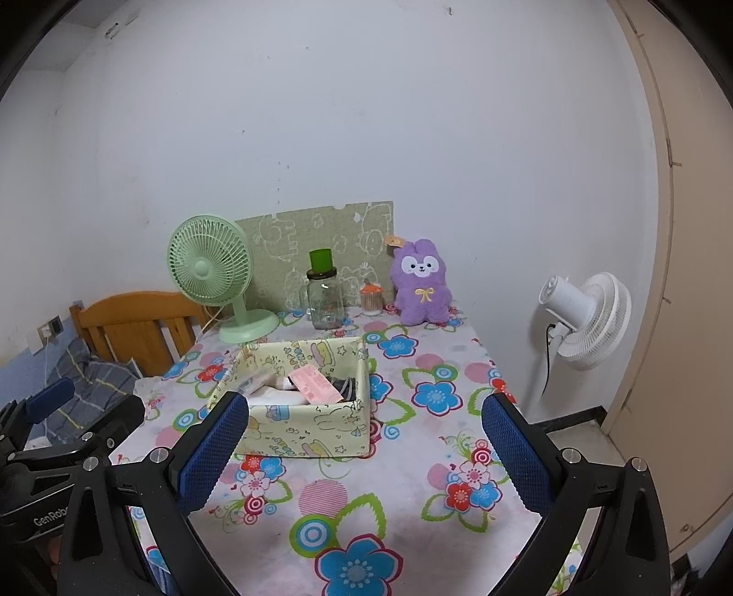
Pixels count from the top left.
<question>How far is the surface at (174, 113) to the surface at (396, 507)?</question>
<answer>107.6cm or so.</answer>
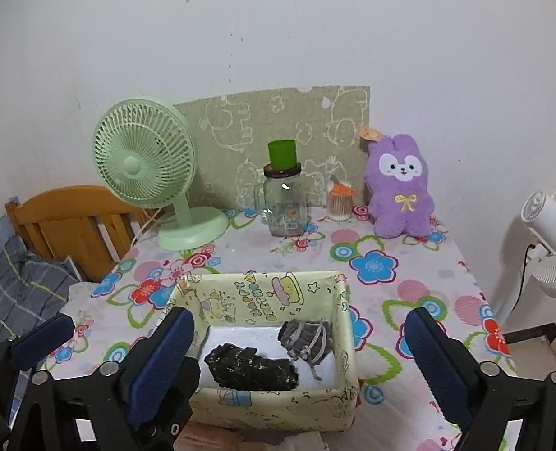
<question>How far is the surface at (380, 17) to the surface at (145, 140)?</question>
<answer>51.4cm or so.</answer>
